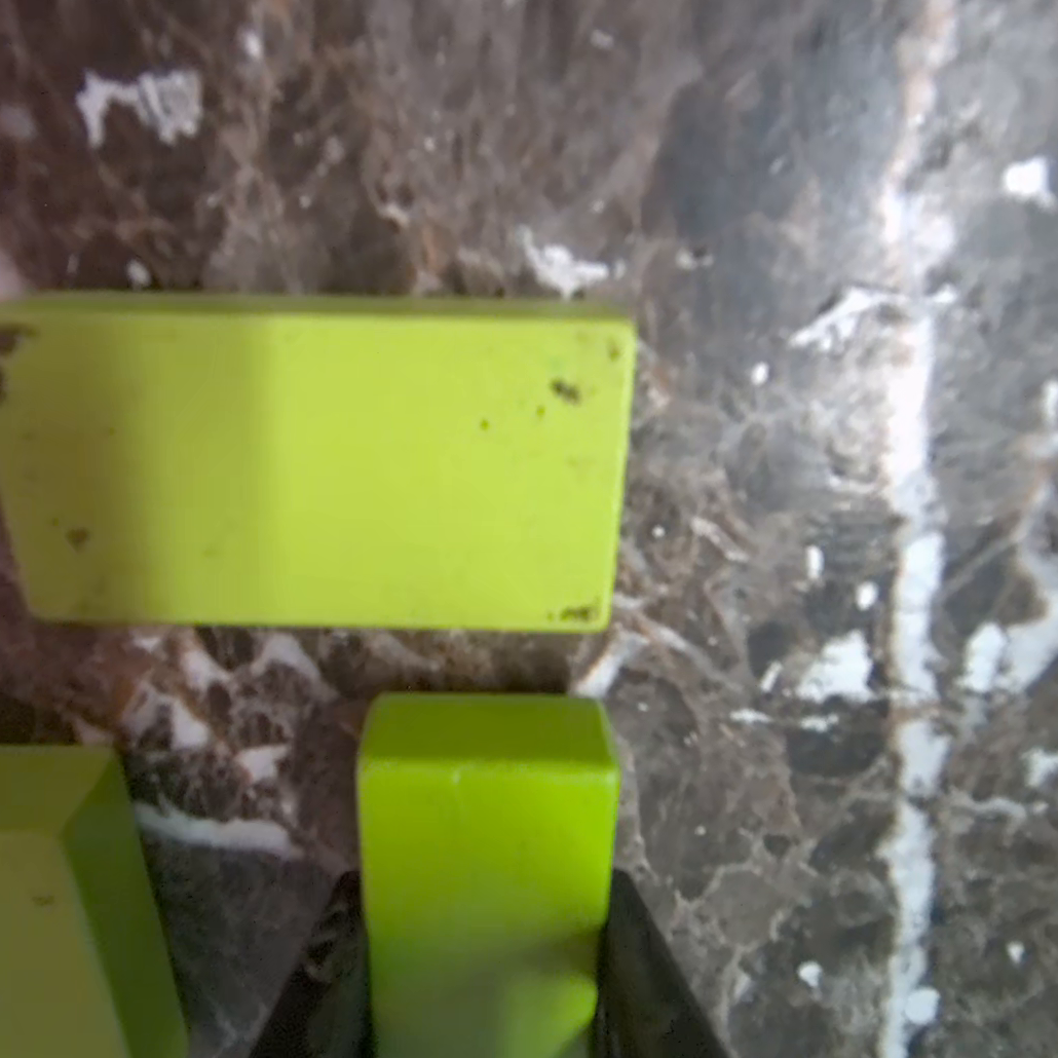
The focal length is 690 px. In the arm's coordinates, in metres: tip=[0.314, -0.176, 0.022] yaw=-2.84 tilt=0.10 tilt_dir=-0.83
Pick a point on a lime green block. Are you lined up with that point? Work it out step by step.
Lime green block: pixel (483, 879)
Going straight down, the gripper lands at: (488, 906)
Offset right in the image ≈ 0.000 m
Offset up in the image ≈ 0.018 m
Image right, in the arm's axes = (cos(yaw), sin(yaw)) = (cos(-2.84), sin(-2.84)) = (-0.955, -0.297)
Image up, in the arm's axes = (-sin(yaw), cos(yaw)) = (0.297, -0.955)
Move = offset right × image right + offset up × image up = 0.000 × (-0.955, -0.297) + 0.018 × (0.297, -0.955) = (0.005, -0.017) m
New position = tip + move = (0.314, -0.176) + (0.005, -0.017) = (0.319, -0.193) m
Distance to move = √(0.005² + (-0.017)²) = 0.018 m
Lined up (within 0.02 m)? 0.018 < 0.02, so yes
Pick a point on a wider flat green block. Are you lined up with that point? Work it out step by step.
Wider flat green block: pixel (301, 457)
Going straight down, the gripper lands at: (488, 906)
Offset right in the image ≈ -0.017 m
Offset up in the image ≈ 0.063 m
Image right, in the arm's axes = (cos(yaw), sin(yaw)) = (cos(-2.84), sin(-2.84)) = (-0.955, -0.297)
Image up, in the arm's axes = (-sin(yaw), cos(yaw)) = (0.297, -0.955)
Move = offset right × image right + offset up × image up = -0.017 × (-0.955, -0.297) + 0.063 × (0.297, -0.955) = (0.035, -0.055) m
New position = tip + move = (0.314, -0.176) + (0.035, -0.055) = (0.349, -0.231) m
Distance to move = √(0.035² + (-0.055)²) = 0.065 m
Lined up (within 0.02 m)? 0.065 ≥ 0.02, so no
